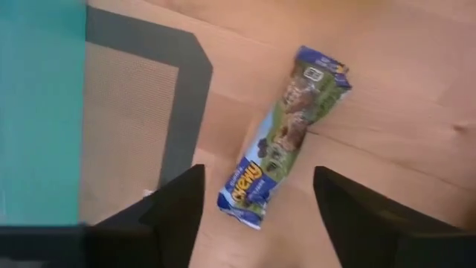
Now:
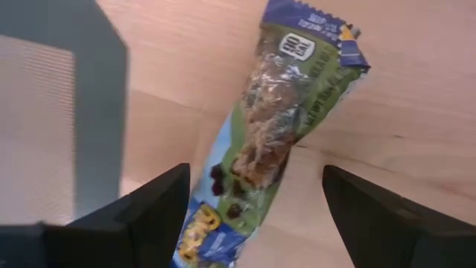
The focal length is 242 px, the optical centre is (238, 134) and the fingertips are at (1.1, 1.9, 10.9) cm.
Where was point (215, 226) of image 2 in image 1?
[258, 176]
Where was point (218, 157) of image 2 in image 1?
[263, 134]
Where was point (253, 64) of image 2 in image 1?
[289, 81]
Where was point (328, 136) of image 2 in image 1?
[330, 126]
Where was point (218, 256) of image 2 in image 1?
[257, 197]
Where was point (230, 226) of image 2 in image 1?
[268, 176]
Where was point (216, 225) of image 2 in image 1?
[259, 175]
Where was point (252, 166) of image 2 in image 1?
[285, 138]
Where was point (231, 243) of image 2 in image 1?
[267, 187]
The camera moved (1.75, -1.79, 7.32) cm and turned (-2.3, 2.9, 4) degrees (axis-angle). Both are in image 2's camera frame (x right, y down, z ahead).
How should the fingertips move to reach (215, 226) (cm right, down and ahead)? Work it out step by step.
Same point in image 1: (258, 176)
Lens distortion: small
Corrected for the turn = (258, 176) rotated by (2.3, -2.9, -4) degrees = (248, 165)
Disparity in y = 165 - 226 = -61 px
Pixels from centre = 165 - 134 = 31 px
Depth = (focal length * move down - pixels from centre * move ahead) / disparity = (242 * (-1.79) - 31 * 7.32) / (-61) = (-433.18 - 226.92) / (-61) = -660.1 / (-61) = 10.8 cm
Right of the camera = (x - centre x) * depth / focal length = (215 - 238) * 10.8 / 242 = -1.0 cm
Down from the camera = (y - centre y) * depth / focal length = (226 - 134) * 10.8 / 242 = 4.1 cm
Offset = (right, down, depth) - fingertips = (-1.0, 4.1, 10.8) - (1.1, 1.9, 10.9) = (-2.1, 2.2, -0.1) cm
Would the fingertips close on that exact spot? no
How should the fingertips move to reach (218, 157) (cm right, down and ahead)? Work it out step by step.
Same point in image 1: (263, 134)
Lens distortion: small
Corrected for the turn = (263, 134) rotated by (2.3, -2.9, -4) degrees = (250, 123)
Disparity in y = 123 - 157 = -34 px
Pixels from centre = 123 - 134 = -11 px
Depth = (focal length * move down - pixels from centre * move ahead) / disparity = (242 * (-1.79) - (-11) * 7.32) / (-34) = (-433.18 - (-80.52)) / (-34) = -352.66 / (-34) = 10.4 cm
Right of the camera = (x - centre x) * depth / focal length = (218 - 238) * 10.4 / 242 = -0.9 cm
Down from the camera = (y - centre y) * depth / focal length = (157 - 134) * 10.4 / 242 = 1.0 cm
Offset = (right, down, depth) - fingertips = (-0.9, 1.0, 10.4) - (1.1, 1.9, 10.9) = (-2.0, -0.9, -0.5) cm
Would the fingertips close on that exact spot? yes
